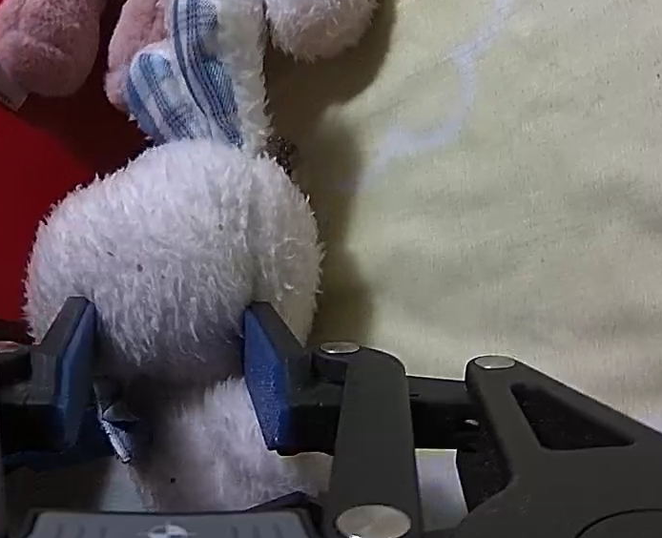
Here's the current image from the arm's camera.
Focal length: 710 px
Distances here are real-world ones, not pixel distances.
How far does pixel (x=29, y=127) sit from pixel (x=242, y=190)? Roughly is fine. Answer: 15 cm.
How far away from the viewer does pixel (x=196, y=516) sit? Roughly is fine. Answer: 6 cm.
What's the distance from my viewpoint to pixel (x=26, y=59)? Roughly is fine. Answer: 22 cm.
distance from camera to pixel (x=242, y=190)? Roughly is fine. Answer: 14 cm.
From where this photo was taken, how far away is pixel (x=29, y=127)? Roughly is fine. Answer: 25 cm.
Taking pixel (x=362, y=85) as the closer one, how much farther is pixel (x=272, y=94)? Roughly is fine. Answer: 3 cm.
